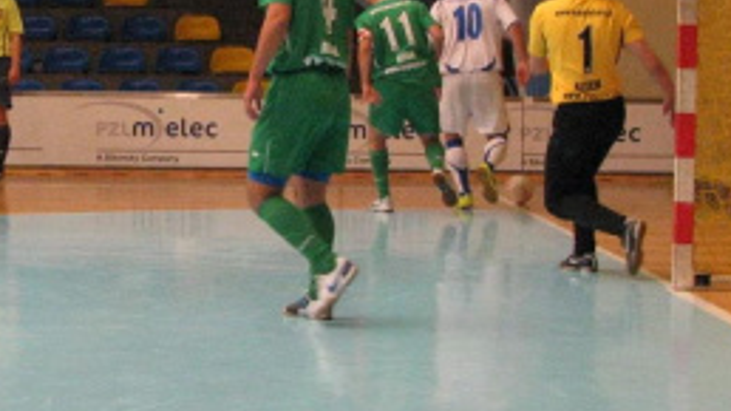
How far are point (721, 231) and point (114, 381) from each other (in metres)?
7.64

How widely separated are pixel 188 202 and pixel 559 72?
5591mm

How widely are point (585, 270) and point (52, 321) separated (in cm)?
354

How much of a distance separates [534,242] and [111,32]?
1012 cm

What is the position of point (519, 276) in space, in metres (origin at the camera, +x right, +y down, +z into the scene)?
(0.85, 0.39, 10.17)

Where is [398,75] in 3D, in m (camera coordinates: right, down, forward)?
(0.23, -0.94, 13.11)

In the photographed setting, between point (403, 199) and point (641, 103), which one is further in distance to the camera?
point (641, 103)

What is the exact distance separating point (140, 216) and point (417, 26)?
253cm

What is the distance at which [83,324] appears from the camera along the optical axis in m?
8.04

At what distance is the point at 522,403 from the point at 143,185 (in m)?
10.9

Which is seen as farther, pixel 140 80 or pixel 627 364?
pixel 140 80

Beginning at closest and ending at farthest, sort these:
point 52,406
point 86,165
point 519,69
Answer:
point 52,406
point 519,69
point 86,165

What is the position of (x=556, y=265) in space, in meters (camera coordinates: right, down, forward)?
(1.12, 0.35, 10.78)

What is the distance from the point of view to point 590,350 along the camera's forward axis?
761cm

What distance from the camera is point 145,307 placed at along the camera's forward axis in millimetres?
8633

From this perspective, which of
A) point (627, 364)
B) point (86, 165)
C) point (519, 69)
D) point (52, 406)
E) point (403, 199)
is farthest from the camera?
point (86, 165)

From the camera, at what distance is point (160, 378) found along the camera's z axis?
265 inches

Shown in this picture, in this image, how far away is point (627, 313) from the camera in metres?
8.77

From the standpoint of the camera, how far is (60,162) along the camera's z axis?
18.7 m

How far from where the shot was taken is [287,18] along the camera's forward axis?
25.7 ft

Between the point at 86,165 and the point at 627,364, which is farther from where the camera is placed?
the point at 86,165

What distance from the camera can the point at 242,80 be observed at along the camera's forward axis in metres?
20.0

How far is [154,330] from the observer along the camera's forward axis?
7913mm
